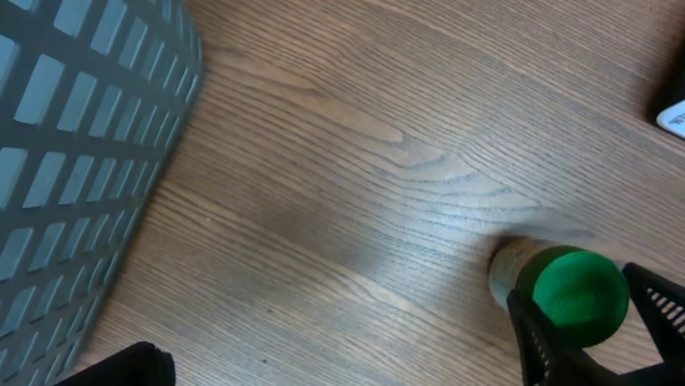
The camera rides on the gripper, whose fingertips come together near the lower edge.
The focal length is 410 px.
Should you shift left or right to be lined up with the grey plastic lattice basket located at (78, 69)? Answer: left
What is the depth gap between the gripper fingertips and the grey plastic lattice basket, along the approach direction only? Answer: approx. 4.2 inches
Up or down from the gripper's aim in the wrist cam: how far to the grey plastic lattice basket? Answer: 2.3 inches up
